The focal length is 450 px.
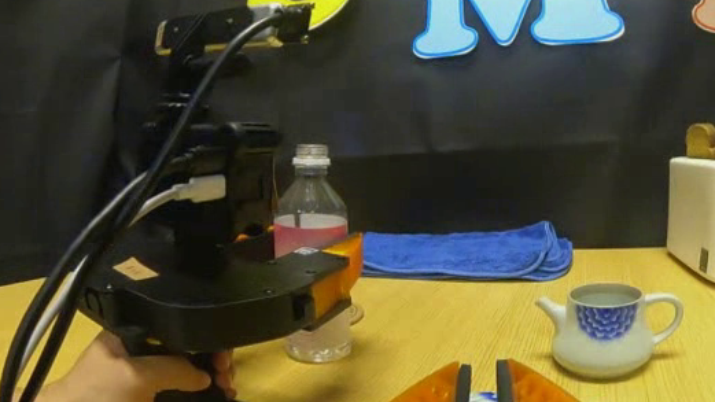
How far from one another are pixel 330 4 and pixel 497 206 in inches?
19.80

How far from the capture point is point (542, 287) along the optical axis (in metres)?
0.486

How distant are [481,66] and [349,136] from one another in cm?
26.1

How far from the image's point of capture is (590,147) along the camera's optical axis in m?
0.585

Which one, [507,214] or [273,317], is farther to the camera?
[507,214]

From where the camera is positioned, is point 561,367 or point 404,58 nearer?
point 561,367

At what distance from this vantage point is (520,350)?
0.330 meters

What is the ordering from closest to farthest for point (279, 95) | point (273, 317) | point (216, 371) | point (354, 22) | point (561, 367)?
point (273, 317), point (216, 371), point (561, 367), point (354, 22), point (279, 95)

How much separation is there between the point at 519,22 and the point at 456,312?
19.77 inches

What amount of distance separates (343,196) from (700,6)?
0.723 metres

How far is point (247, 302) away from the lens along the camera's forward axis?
0.183 m

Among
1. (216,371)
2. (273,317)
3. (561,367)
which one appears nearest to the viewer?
(273,317)

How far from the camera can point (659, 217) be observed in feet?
1.827

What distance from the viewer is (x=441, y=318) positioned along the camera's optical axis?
1.397ft

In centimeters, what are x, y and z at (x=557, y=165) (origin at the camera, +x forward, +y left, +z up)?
(61.5, -30.3, 6.1)

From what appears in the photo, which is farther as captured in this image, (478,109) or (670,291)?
(478,109)

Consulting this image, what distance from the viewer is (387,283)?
569 mm

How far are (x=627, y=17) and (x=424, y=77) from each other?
1.149 ft

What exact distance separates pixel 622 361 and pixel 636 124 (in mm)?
466

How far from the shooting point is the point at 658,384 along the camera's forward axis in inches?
8.97

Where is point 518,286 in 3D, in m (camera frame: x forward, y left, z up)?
(0.502, -0.192, -0.121)

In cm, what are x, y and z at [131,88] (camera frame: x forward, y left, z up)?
(85.0, 51.7, 26.0)

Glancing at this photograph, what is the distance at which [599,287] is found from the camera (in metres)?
0.298
